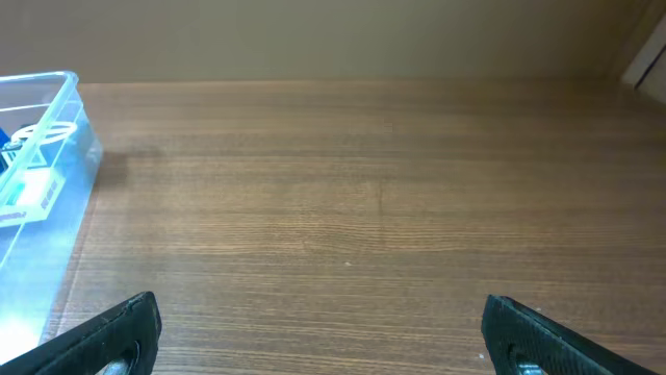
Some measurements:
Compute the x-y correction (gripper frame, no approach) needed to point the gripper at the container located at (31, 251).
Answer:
It's 25.3 centimeters to the left and 9.6 centimeters down in the gripper's frame.
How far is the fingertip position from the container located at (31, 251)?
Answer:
I estimate 31.4 centimeters.
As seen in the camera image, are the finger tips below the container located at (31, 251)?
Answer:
Yes.
